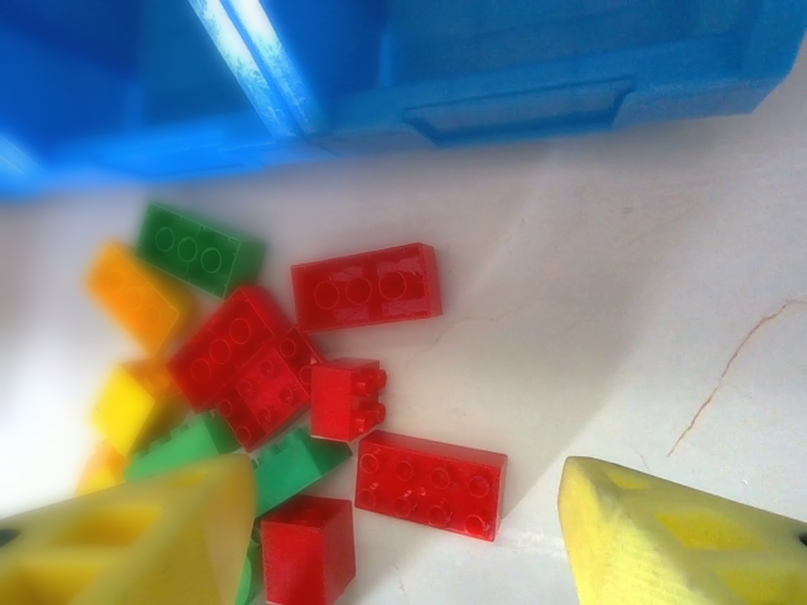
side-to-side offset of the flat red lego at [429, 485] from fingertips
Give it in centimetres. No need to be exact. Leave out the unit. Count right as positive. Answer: 1
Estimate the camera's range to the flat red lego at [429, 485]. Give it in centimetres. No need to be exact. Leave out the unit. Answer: 21
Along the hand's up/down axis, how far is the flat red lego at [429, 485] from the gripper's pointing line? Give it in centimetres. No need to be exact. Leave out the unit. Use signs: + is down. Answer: 9
